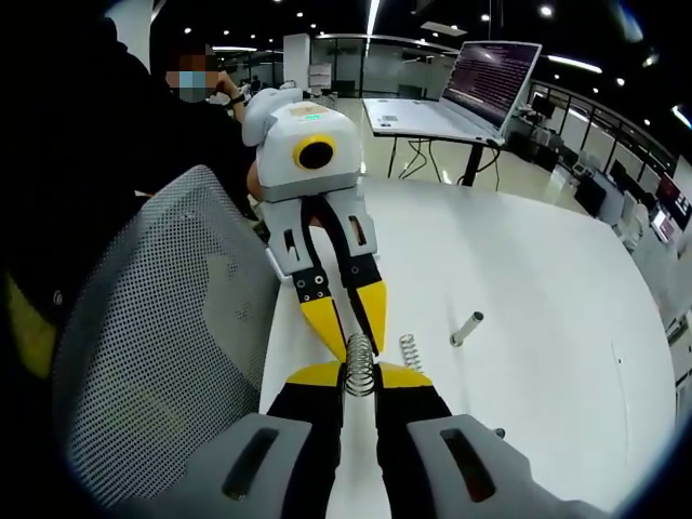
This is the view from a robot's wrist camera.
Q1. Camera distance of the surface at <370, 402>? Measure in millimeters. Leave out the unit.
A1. 190

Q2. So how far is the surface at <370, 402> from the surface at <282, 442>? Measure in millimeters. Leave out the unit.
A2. 171

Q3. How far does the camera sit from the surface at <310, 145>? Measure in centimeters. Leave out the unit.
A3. 12.6

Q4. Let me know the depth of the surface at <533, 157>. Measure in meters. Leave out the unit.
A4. 3.072

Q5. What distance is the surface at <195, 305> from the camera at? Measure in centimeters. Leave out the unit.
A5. 17.3

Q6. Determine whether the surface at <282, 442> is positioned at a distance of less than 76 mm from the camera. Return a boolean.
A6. true

